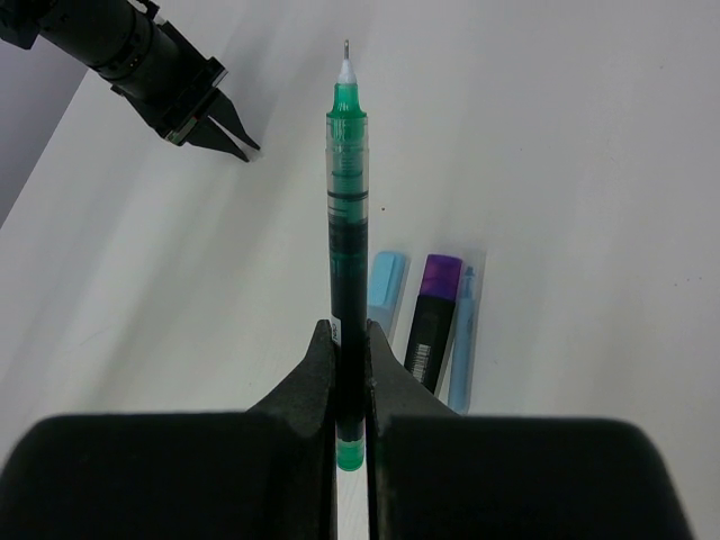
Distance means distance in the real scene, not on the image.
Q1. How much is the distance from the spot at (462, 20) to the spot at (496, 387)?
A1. About 13 inches.

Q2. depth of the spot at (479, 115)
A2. About 14 inches.

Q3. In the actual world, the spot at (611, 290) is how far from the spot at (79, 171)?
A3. About 24 inches.

